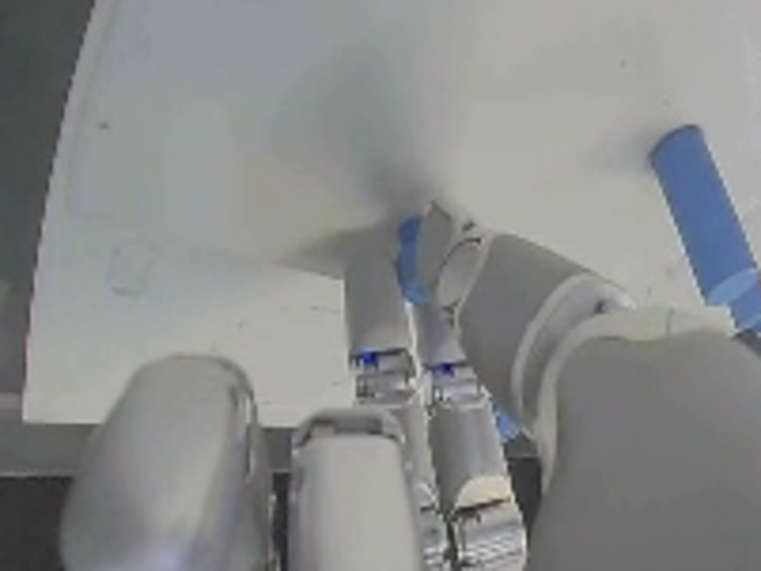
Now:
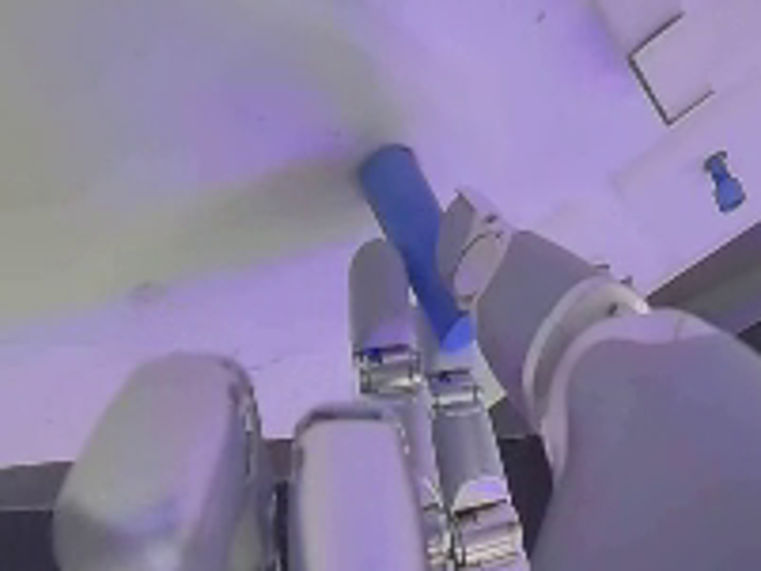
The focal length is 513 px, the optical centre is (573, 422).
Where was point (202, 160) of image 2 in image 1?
[507, 90]
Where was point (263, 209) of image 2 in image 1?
[531, 162]
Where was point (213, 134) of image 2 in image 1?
[533, 64]
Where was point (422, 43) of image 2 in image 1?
[733, 33]
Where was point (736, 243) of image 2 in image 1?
out of view
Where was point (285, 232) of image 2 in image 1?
[537, 192]
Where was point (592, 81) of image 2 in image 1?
out of view
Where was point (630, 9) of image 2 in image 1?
out of view
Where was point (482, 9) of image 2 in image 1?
out of view
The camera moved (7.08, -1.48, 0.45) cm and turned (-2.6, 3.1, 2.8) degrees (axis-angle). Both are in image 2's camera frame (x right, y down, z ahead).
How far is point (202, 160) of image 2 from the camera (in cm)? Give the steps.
In image 1: (507, 90)
Lens distortion: too large to triangulate
Depth by eye ~ 10.6 cm
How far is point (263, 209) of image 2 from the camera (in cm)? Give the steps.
In image 1: (531, 162)
Lens distortion: too large to triangulate
Depth by eye ~ 13.3 cm
